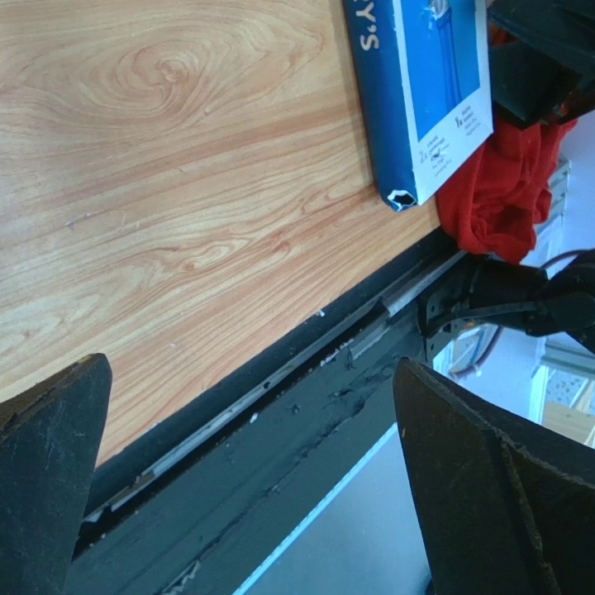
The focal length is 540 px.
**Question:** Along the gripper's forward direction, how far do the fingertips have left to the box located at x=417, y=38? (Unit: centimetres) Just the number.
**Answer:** 24.9

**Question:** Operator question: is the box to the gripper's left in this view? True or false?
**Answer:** false

